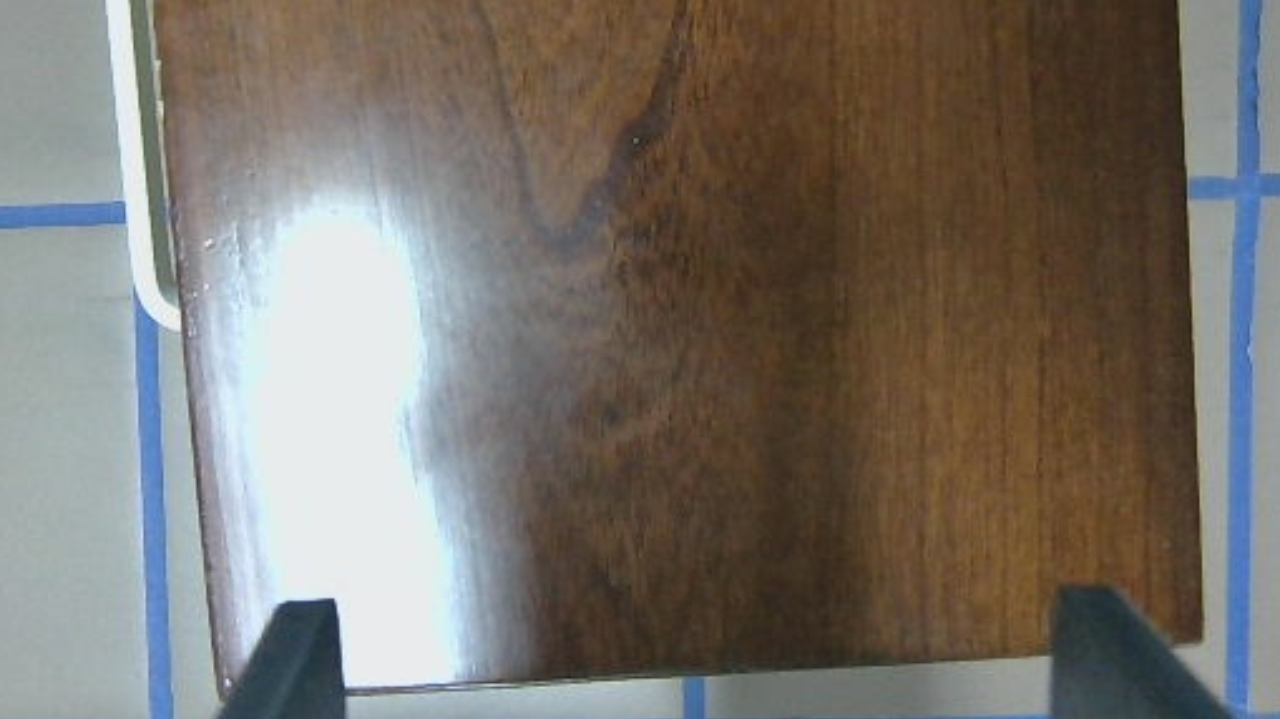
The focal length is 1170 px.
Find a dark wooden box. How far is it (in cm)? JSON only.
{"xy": [667, 147], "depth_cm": 29.8}
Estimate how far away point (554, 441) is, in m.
0.30
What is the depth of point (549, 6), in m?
0.29
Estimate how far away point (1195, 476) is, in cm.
30.1
